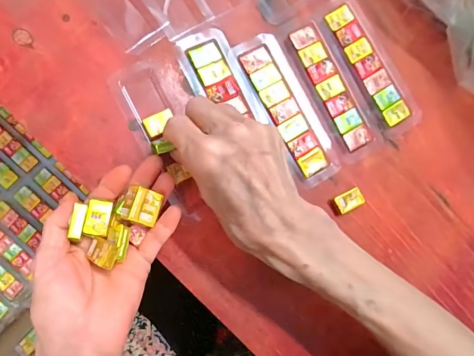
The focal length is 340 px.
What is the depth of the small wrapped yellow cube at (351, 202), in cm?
30.8
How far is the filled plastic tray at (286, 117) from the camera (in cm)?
29.8
